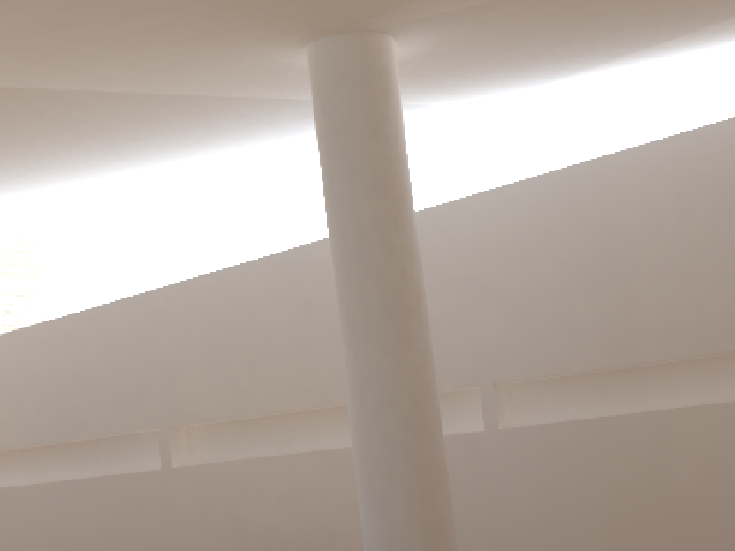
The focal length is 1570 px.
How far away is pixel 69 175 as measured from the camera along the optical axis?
9838mm

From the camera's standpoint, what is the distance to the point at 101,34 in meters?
7.23

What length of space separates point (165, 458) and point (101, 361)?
801 millimetres

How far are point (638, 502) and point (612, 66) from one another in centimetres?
235

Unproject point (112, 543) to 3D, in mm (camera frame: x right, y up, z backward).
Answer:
(-1649, -1731, -10072)

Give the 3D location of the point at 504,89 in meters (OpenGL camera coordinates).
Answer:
(0.76, 1.04, -8.84)

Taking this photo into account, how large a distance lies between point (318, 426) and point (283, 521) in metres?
0.63

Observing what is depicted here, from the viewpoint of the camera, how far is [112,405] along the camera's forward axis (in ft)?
33.3

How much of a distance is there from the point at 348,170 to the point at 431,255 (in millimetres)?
1956

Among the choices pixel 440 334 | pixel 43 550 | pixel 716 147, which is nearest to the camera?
pixel 716 147

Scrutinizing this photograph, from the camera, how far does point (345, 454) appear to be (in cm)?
941

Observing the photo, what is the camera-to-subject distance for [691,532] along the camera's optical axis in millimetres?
8511

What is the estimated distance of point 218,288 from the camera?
9869 mm

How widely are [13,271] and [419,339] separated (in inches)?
171

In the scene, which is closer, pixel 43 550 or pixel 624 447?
pixel 624 447

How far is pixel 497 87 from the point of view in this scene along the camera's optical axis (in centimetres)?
878

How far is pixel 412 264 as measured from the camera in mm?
7403

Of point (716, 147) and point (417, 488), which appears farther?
point (716, 147)

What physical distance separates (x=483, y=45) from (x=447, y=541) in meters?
2.47

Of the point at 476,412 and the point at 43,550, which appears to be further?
the point at 43,550

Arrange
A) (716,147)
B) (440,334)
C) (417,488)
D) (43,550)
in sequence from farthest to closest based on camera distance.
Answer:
1. (43,550)
2. (440,334)
3. (716,147)
4. (417,488)

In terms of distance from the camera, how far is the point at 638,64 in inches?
340

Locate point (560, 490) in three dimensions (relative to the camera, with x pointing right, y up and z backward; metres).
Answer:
(1.05, -1.18, -8.83)
